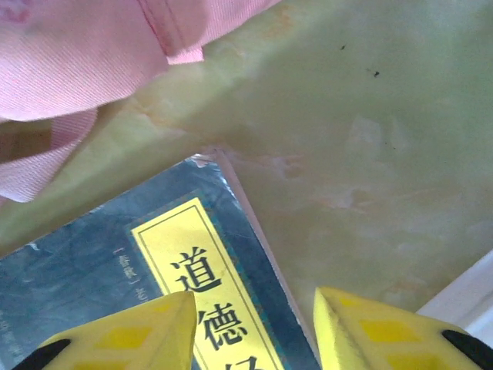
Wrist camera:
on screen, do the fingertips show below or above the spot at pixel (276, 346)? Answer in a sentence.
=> The fingertips appear above the spot at pixel (276, 346) in the photo.
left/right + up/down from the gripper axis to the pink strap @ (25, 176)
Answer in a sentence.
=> Move the gripper 0.087 meters to the left and 0.028 meters up.
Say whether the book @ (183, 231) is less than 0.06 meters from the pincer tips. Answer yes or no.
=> Yes
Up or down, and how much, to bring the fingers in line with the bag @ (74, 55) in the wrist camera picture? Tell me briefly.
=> 0.070 meters up.
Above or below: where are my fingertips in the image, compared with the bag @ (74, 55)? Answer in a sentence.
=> The fingertips appear below the bag @ (74, 55) in the image.
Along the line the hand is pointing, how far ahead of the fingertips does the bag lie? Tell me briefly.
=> About 0.011 meters, forward only.
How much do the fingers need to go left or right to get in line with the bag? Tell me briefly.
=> About 0.045 meters to the left.
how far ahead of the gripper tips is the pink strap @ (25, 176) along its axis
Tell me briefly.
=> Still 0.034 meters.
